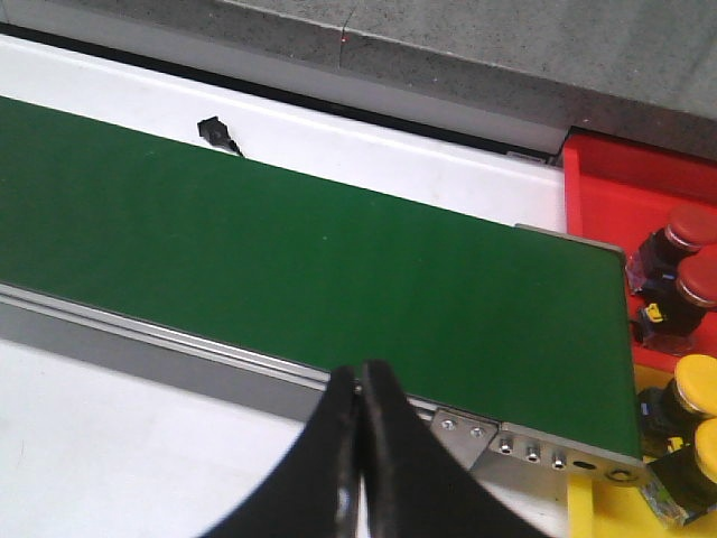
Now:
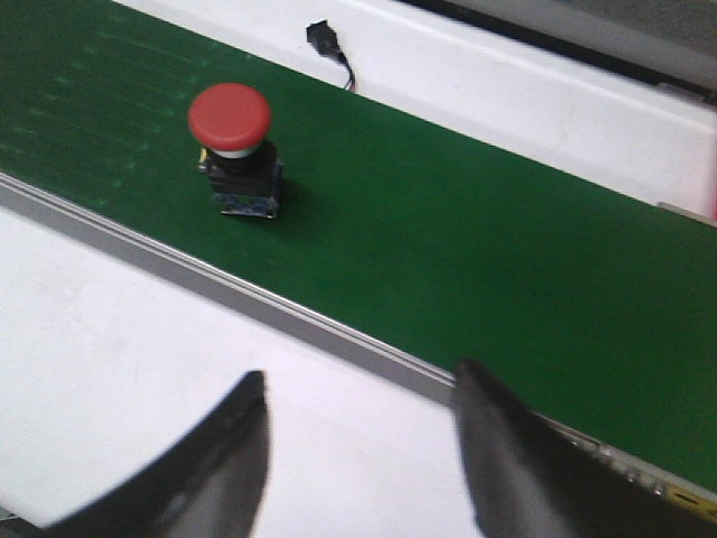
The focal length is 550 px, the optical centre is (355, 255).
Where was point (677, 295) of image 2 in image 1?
[544, 295]
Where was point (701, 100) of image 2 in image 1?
[544, 162]
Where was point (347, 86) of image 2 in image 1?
hidden
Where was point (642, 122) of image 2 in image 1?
[498, 181]
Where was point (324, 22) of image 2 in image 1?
[214, 118]
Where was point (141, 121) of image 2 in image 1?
[31, 192]
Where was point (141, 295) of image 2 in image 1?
[29, 371]
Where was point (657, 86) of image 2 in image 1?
[505, 155]
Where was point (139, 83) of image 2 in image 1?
[29, 161]
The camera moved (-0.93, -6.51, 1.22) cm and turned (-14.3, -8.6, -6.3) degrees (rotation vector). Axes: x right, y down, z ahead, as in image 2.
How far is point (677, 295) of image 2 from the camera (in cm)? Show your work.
In image 1: (544, 295)
Lens distortion: small
With the camera's turn undone = (544, 295) rotated by (14.3, 8.6, 6.3) degrees = (646, 182)
Parallax in y = 182 − 295 = -113 px
Pixels from centre = 182 − 255 = -73 px
Depth = (focal length × move down − pixels from centre × move ahead) / parallax = (550 × (-6.51) − (-73) × 1.22) / (-113) = (-3580.5 − (-89.06)) / (-113) = -3491.44 / (-113) = 30.9 cm
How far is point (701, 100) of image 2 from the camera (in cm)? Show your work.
In image 1: (544, 162)
Lens distortion: small
With the camera's turn undone = (544, 162) rotated by (14.3, 8.6, 6.3) degrees = (680, 29)
Parallax in y = 29 − 100 = -71 px
Pixels from centre = 29 − 255 = -226 px
Depth = (focal length × move down − pixels from centre × move ahead) / parallax = (550 × (-6.51) − (-226) × 1.22) / (-71) = (-3580.5 − (-275.72)) / (-71) = -3304.78 / (-71) = 46.5 cm
